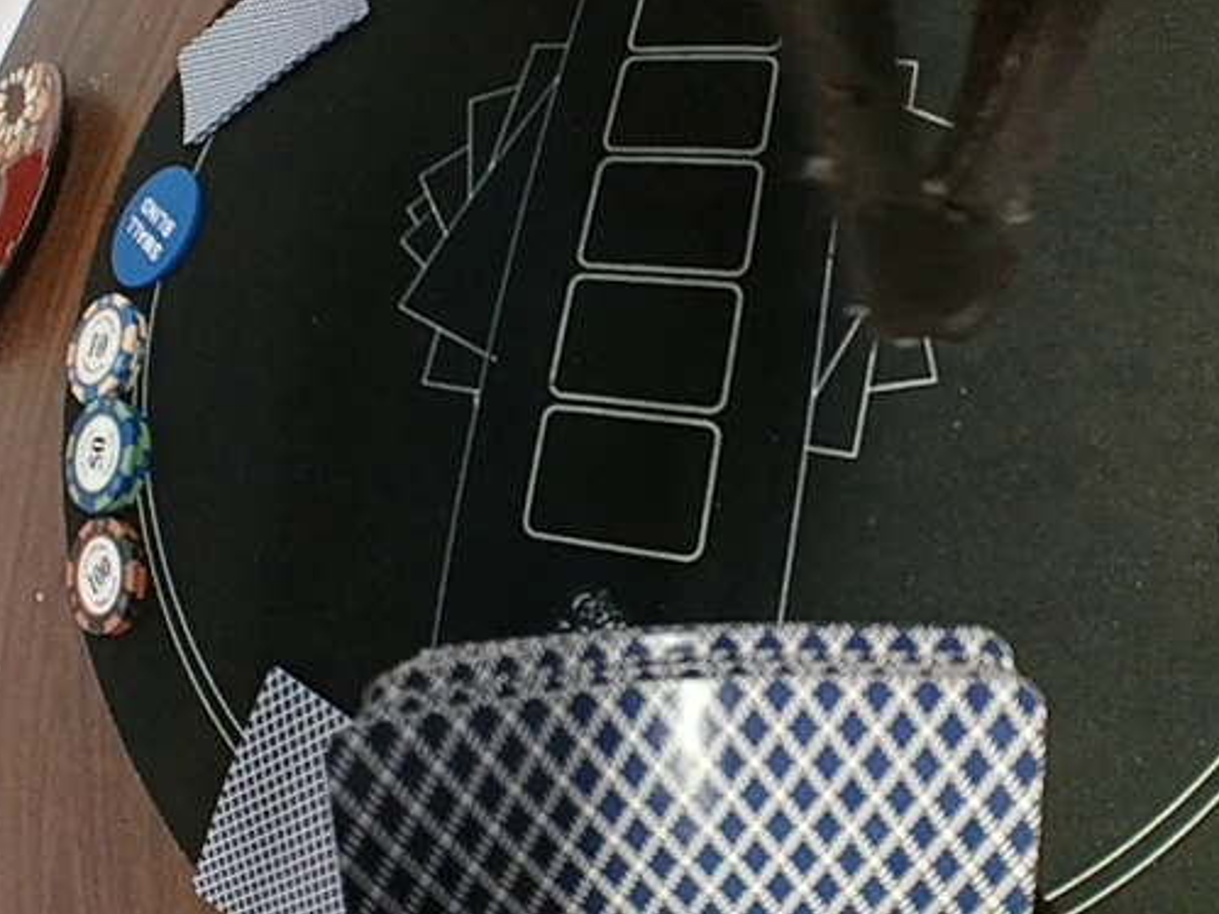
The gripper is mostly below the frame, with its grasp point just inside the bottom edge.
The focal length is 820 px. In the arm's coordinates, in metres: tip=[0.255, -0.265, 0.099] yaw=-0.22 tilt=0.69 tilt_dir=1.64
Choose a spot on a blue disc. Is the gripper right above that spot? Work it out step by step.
Blue disc: at (160, 223)
Where the gripper would land: (714, 876)
Error right in the picture ~ -0.227 m
Error up in the picture ~ 0.167 m
Picture right, in the arm's axes = (cos(yaw), sin(yaw)) = (cos(-0.22), sin(-0.22)) = (0.976, -0.218)
Picture up, in the arm's axes = (-sin(yaw), cos(yaw)) = (0.218, 0.976)
Move = error right * picture right + error up * picture up = -0.227 * (0.976, -0.218) + 0.167 * (0.218, 0.976) = (-0.185, 0.212) m
Target = tip + move = (0.255, -0.265) + (-0.185, 0.212) = (0.070, -0.053) m
Length of the move = sqrt((-0.185)**2 + 0.212**2) = 0.281 m
Lined up (within 0.02 m)? 0.281 >= 0.02, so no
